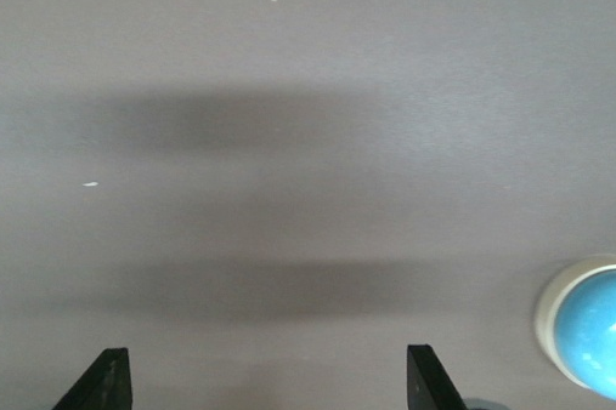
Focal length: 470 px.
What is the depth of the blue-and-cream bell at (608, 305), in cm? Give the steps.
Actual size ≈ 6.5 cm
Endpoints: (608, 255), (608, 398)
Size in pixels = 398 − 255 = 143 px
Depth = focal length × actual size / size in pixels = 470 × 6.5 / 143 = 21.4 cm
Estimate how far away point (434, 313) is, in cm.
23.4
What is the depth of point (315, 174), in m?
0.228
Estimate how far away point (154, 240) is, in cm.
23.6
